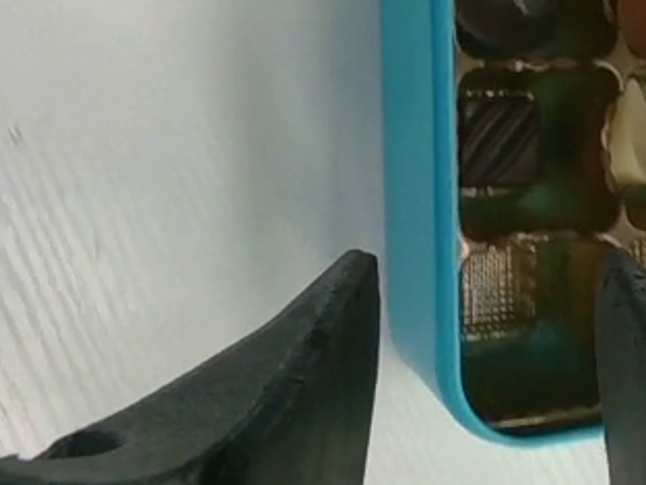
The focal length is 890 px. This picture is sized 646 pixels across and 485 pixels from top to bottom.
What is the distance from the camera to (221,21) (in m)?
0.24

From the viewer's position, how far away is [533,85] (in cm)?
23.1

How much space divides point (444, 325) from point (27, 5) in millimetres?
130

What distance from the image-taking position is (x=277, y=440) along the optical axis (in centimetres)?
8.1

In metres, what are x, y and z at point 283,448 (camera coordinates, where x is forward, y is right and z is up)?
(0.083, -0.003, -0.018)

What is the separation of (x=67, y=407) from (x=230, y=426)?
17.7cm

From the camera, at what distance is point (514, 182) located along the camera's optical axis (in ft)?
0.78

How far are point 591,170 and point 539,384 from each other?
58mm

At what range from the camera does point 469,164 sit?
23.4 cm

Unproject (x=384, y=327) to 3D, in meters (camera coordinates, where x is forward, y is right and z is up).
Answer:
(0.259, 0.019, -0.024)

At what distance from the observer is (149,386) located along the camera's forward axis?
251 millimetres

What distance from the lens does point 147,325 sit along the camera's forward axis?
0.818ft

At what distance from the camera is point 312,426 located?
9.5 centimetres

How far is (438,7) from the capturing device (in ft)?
0.63

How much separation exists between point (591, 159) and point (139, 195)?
0.390ft

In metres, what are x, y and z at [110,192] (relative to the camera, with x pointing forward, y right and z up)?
(0.243, -0.053, 0.013)

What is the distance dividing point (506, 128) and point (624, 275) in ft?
0.38

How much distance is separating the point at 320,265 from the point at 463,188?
0.149 ft
